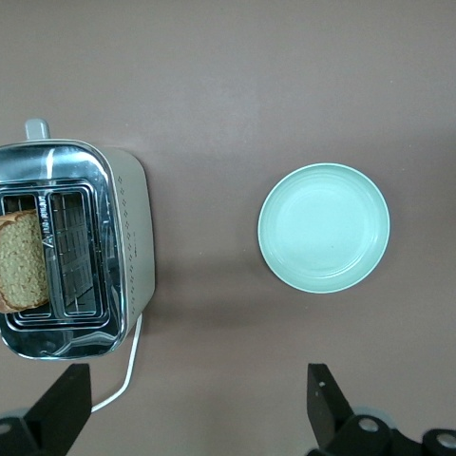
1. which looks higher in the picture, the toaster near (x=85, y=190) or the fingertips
The toaster near (x=85, y=190) is higher in the picture.
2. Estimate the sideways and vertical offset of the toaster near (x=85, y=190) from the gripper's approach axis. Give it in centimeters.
Move 13.7 centimeters left and 8.6 centimeters up.
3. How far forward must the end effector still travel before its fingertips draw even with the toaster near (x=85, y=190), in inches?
The toaster near (x=85, y=190): 9.3 inches.
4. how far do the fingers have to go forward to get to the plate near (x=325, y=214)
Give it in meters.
Still 0.412 meters.
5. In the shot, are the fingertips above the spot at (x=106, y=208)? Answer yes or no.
No.
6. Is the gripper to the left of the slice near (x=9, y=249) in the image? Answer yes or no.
No.
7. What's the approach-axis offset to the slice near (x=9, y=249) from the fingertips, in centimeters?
21.8 centimeters ahead.
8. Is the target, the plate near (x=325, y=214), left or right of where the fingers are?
Right, judging by the image.
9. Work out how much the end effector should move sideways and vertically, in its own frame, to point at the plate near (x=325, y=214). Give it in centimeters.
It's 16.7 centimeters right and 5.4 centimeters up.
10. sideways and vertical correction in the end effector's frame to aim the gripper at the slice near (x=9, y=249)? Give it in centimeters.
The gripper should go 21.2 centimeters left and 2.5 centimeters up.
